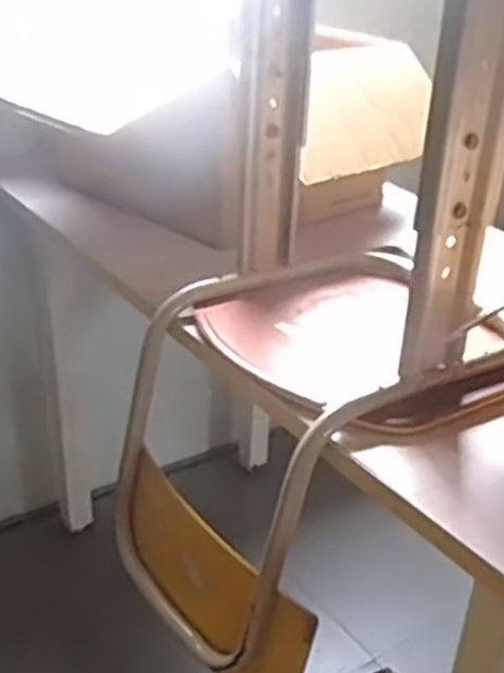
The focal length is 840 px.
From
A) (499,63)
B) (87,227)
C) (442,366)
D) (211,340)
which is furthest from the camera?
(87,227)

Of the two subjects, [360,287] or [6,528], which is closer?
[360,287]

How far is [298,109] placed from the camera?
3.190 feet

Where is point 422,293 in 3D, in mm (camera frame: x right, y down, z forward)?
(159, -39, 787)

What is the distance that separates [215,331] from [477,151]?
340mm

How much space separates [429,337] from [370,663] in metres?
0.908

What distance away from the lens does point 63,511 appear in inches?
69.06

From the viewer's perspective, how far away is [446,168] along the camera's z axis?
0.728 meters

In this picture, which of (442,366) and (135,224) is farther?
(135,224)

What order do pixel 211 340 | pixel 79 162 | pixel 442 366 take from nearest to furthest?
pixel 442 366 < pixel 211 340 < pixel 79 162

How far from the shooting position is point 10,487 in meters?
1.750

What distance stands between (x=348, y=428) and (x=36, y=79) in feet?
2.939

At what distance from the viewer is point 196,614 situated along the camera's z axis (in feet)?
3.116

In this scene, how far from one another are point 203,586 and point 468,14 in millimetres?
640

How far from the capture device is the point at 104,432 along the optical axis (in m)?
1.677

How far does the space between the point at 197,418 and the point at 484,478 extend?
129.3cm

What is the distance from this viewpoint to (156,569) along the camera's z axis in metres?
0.994

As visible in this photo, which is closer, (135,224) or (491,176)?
(491,176)

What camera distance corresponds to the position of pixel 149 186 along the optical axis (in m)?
1.370

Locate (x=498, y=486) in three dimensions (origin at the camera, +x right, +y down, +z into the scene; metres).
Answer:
(0.212, 0.129, 0.705)

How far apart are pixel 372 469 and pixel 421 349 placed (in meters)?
0.139

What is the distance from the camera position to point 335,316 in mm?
975

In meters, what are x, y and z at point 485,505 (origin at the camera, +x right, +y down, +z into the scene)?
(0.195, 0.141, 0.682)
